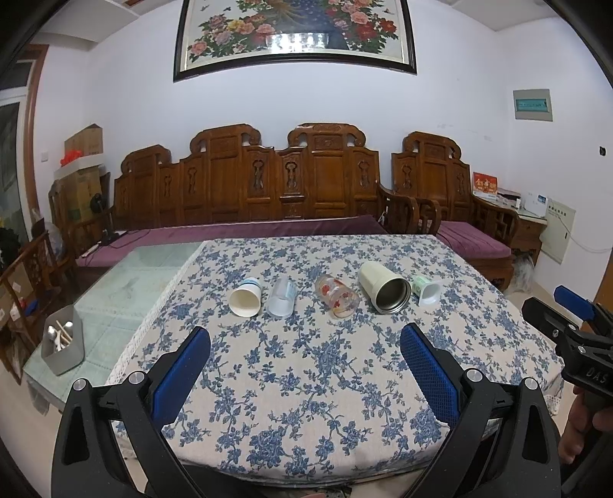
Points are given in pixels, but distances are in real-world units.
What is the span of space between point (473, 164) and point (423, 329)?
173.6cm

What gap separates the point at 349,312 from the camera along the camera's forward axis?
0.507m

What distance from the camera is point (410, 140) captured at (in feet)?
4.592

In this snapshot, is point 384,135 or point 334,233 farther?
point 384,135

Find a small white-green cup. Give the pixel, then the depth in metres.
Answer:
(426, 290), 0.514 metres

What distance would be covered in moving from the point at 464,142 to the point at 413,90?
1.895ft

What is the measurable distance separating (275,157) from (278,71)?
65.6 cm

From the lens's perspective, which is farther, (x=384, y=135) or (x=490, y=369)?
(x=384, y=135)

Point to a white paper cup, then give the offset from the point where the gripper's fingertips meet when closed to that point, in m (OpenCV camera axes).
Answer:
(246, 297), offset (-0.128, 0.044, 0.358)

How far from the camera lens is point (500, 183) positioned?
1439 mm

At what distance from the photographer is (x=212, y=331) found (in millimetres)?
447

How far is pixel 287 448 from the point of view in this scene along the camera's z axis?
24.0cm

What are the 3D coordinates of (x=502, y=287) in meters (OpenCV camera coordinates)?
(1.285, 0.176, 1.140)

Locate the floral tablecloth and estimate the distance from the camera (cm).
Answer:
[306, 375], 35.6 cm

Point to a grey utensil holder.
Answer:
[63,341]

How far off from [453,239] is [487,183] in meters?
0.904

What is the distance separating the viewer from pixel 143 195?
1463 millimetres

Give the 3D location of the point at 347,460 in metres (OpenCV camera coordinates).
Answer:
(0.054, 0.260, 0.221)

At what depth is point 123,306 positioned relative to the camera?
0.509 meters

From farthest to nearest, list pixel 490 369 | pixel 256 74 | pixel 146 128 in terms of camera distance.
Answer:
pixel 146 128 > pixel 256 74 > pixel 490 369

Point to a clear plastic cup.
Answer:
(282,298)

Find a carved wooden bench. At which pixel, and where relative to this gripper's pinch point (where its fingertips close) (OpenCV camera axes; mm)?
(268, 184), offset (-249, -536, 1353)

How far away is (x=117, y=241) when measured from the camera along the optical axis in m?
1.286
